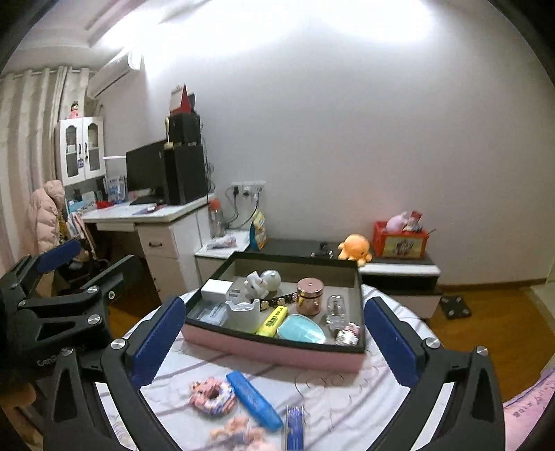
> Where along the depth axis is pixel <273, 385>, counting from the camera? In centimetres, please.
I'd say 23.1 cm.
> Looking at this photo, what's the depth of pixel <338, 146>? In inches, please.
It's about 45.9 in away.
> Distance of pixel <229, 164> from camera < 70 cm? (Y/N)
N.
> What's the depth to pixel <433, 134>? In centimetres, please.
95.6 cm from the camera.
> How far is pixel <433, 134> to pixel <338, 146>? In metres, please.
Close to 0.668 m.
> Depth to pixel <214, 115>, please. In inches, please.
The depth is 49.7 in.
